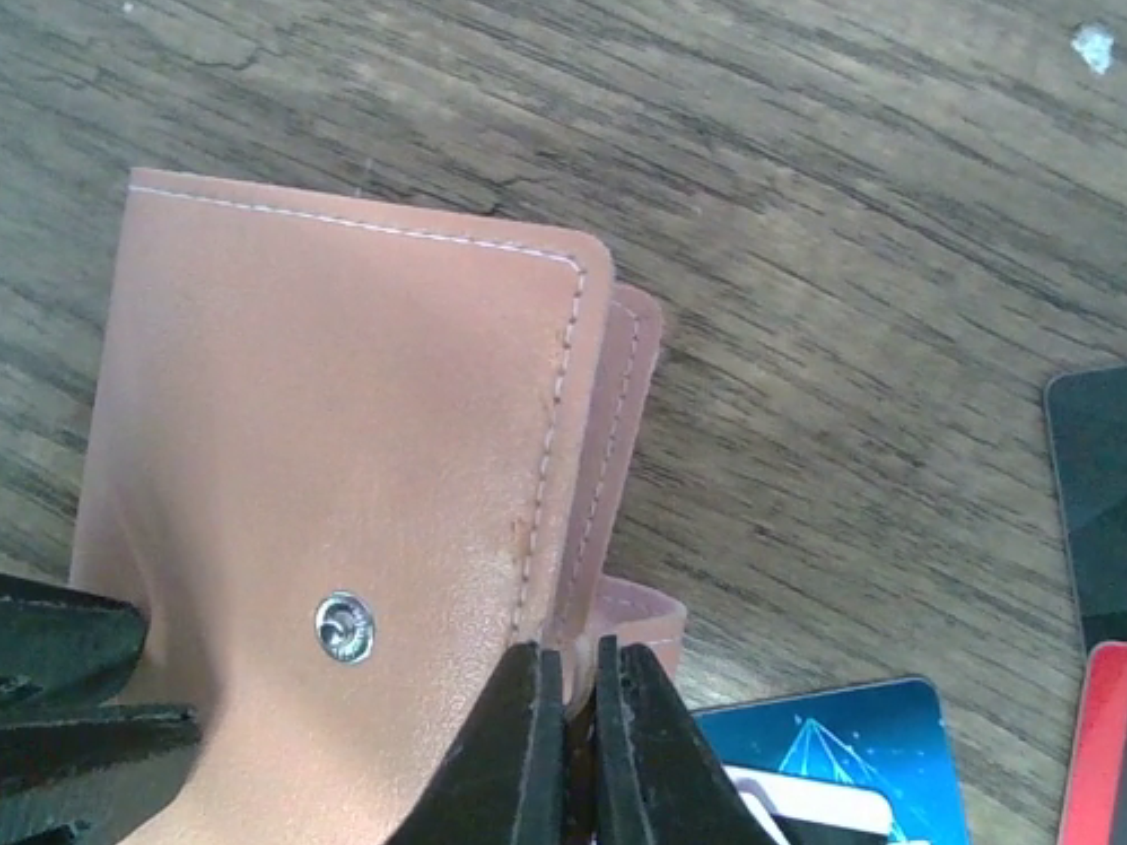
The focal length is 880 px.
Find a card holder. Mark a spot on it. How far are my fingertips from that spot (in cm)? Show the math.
Where the fingertips would meet: pixel (577, 697), depth: about 9.5 cm
Card holder: pixel (364, 430), depth: about 10.5 cm
Ahead = object depth - fingertip depth = 10.5 - 9.5 = 1.0 cm
Right of the fingertips: about -2.5 cm
Down from the fingertips: about -2.8 cm
Distance = sqrt(ahead^2 + right^2 + down^2) = sqrt(1.0^2 + (-2.5)^2 + (-2.8)^2) = 3.9 cm
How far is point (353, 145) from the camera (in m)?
0.13
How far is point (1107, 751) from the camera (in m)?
0.12
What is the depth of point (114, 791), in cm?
10.4
